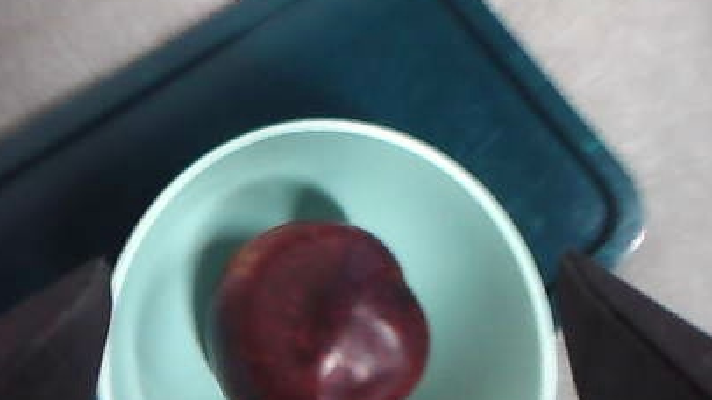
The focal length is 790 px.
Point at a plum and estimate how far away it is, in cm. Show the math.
Position in the image: (320, 332)
Edges: (220, 379), (405, 286)
Apparent size = sqrt((405 - 220)**2 + (379 - 286)**2) = 207 px
Actual size ~ 5.8 cm
Depth = focal length * actual size / apparent size = 790 * 5.8 / 207 = 22.1 cm
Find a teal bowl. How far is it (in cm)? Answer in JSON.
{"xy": [500, 369], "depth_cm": 23.2}
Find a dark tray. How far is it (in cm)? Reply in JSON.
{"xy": [430, 53], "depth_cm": 31.1}
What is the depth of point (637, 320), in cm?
9.8
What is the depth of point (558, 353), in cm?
28.3
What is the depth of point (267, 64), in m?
0.292
